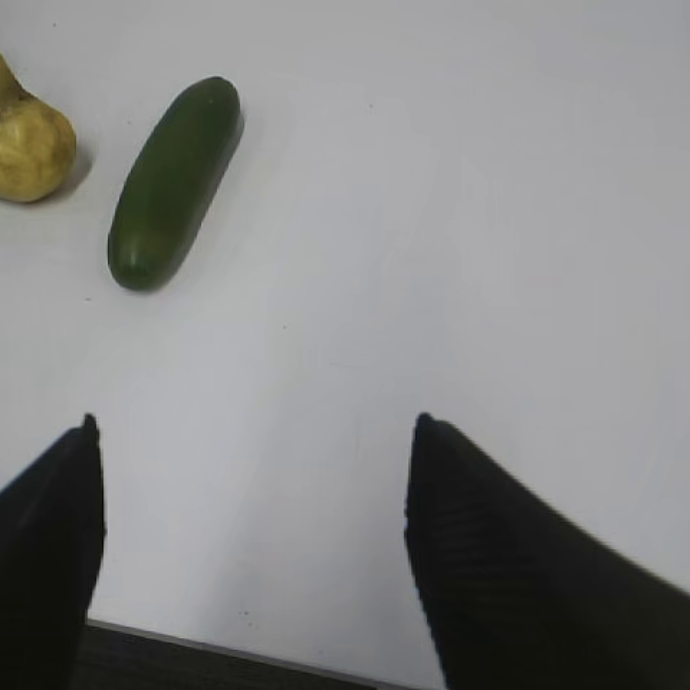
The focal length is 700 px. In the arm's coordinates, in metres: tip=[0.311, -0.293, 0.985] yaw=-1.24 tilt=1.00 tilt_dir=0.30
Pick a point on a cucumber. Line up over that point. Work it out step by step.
Cucumber: pixel (171, 181)
Going straight down, the gripper lands at: (226, 654)
Error right in the image ~ -0.034 m
Error up in the image ~ 0.251 m
Image right, in the arm's axes = (cos(yaw), sin(yaw)) = (cos(-1.24), sin(-1.24)) = (0.325, -0.946)
Image up, in the arm's axes = (-sin(yaw), cos(yaw)) = (0.946, 0.325)
Move = error right * image right + error up * image up = -0.034 * (0.325, -0.946) + 0.251 * (0.946, 0.325) = (0.226, 0.114) m
Goal = tip + move = (0.311, -0.293) + (0.226, 0.114) = (0.537, -0.179) m
Distance to move = sqrt(0.226**2 + 0.114**2) = 0.253 m
Lined up to begin with (within 0.02 m)? 0.253 >= 0.02, so no
